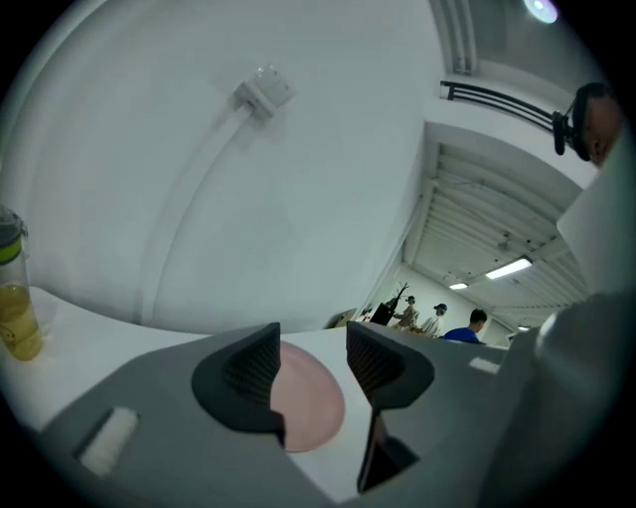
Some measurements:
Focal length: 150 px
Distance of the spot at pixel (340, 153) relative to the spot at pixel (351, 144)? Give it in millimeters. Straight line: 69 millimeters.
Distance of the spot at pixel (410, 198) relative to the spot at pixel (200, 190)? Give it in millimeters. Straight line: 1778 millimeters.
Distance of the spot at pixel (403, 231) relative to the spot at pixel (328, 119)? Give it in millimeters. Straight line: 1863 millimeters.
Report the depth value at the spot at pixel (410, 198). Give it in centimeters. It's roughly 140.1 centimeters from the lens.
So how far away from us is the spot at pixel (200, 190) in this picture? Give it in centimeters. Approximately 22.4 centimeters.
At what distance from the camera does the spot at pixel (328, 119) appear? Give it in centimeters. That's 33.4 centimeters.
